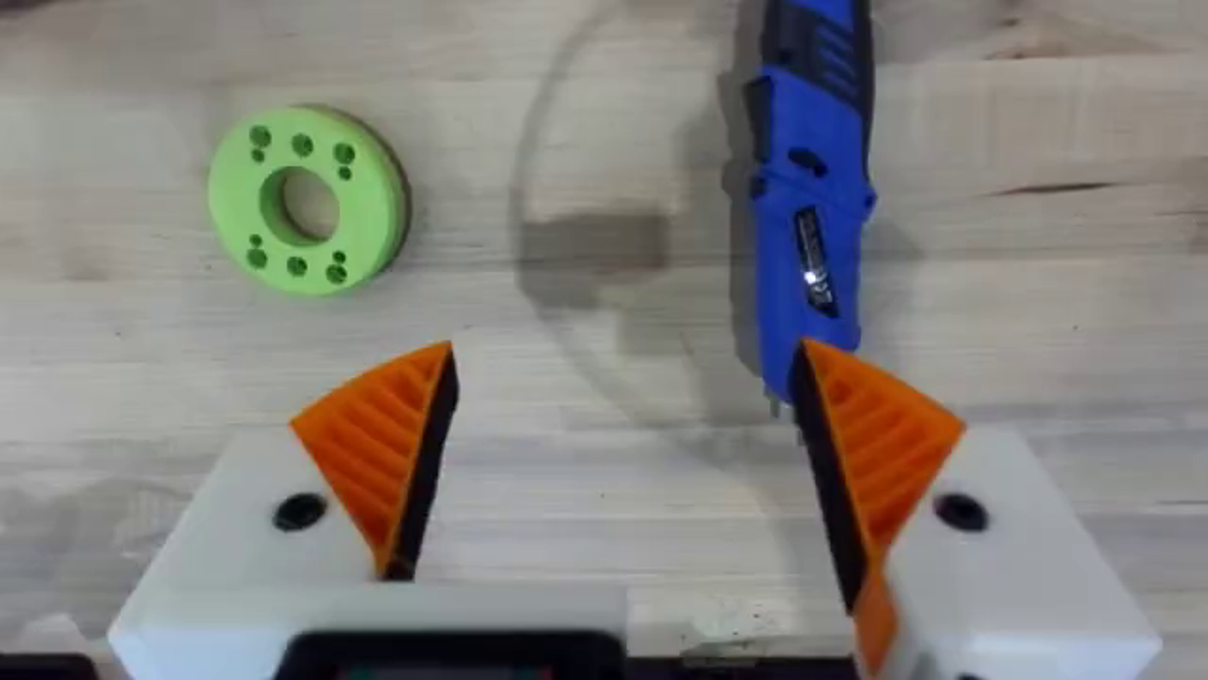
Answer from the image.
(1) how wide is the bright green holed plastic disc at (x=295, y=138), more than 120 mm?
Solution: No
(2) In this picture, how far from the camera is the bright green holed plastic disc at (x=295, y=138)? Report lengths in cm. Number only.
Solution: 31.4
